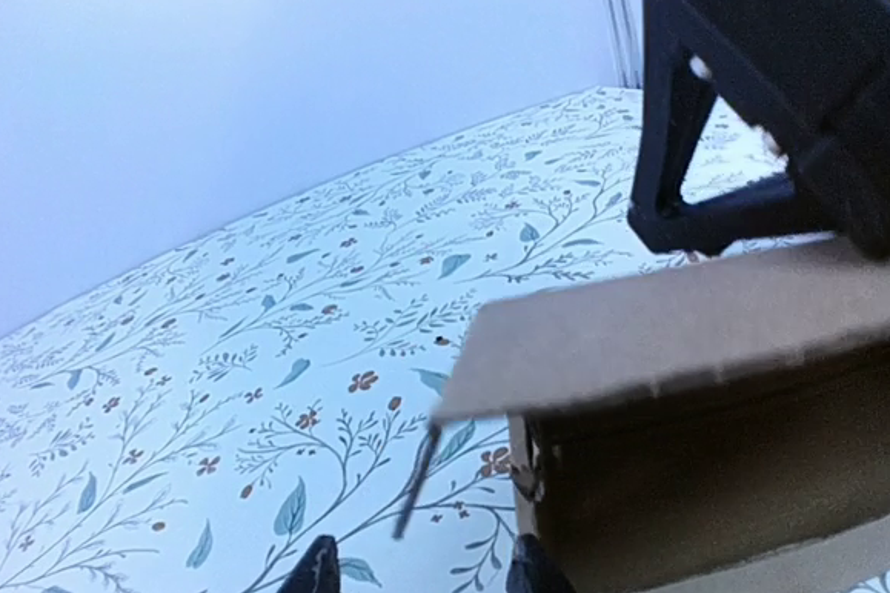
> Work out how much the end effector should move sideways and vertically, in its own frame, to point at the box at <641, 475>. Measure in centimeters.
right 7.6 / down 4.1
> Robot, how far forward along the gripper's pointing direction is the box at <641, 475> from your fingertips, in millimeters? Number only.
61
